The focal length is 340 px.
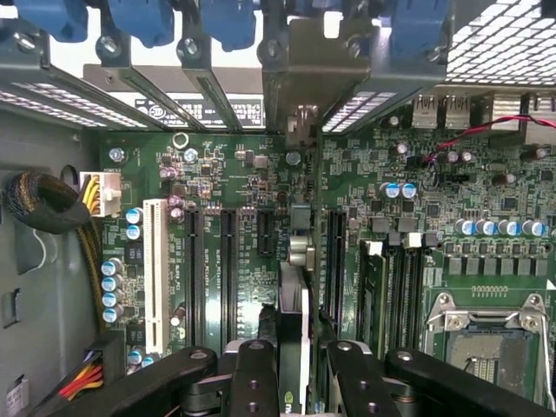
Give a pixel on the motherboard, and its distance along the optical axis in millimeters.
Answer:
[487,190], 199 millimeters

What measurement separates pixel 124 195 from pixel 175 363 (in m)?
0.128

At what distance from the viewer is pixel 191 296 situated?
0.199 metres

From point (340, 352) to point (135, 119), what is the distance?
133 mm

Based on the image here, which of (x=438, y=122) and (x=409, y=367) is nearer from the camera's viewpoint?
(x=409, y=367)

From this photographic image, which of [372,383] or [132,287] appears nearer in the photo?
[372,383]

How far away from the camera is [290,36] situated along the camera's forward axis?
85 millimetres

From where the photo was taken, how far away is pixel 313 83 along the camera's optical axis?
0.099 meters

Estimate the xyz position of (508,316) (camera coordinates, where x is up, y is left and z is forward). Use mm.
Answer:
(-63, -140, 205)

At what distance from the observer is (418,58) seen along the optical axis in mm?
85

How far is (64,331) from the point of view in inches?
6.87

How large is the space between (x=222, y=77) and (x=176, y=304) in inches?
5.67

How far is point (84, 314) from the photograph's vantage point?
19.0 cm

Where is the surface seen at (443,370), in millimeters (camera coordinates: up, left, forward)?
(-42, -44, 90)

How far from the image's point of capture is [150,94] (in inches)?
4.47

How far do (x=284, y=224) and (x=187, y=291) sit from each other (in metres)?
0.069

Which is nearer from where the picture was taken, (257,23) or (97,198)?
(257,23)

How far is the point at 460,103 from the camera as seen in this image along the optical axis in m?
0.177
